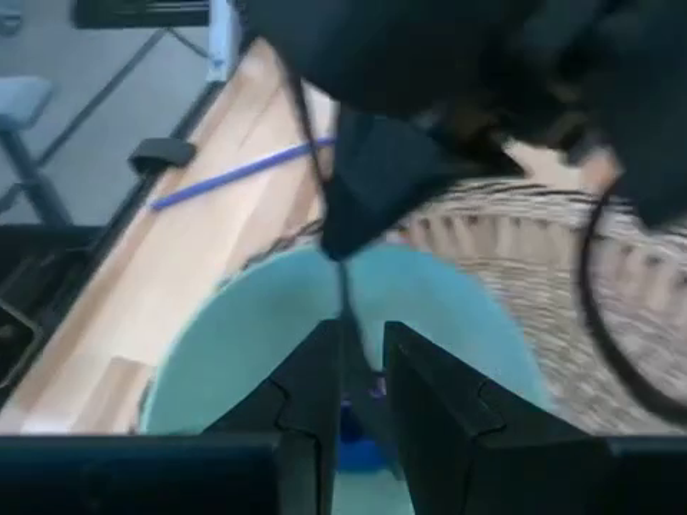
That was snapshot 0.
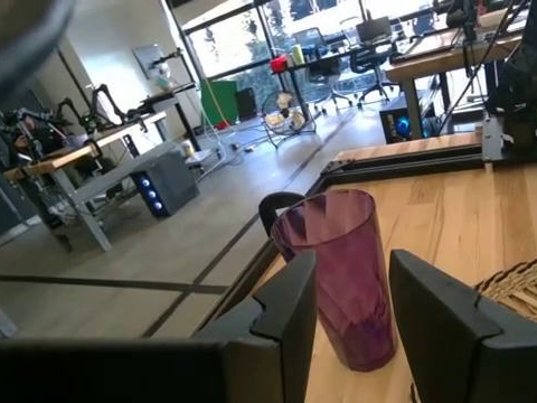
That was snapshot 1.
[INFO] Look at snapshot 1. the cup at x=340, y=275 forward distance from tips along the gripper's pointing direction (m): 0.151
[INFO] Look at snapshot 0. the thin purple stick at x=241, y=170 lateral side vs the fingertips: left
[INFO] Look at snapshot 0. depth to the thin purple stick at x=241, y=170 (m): 0.381
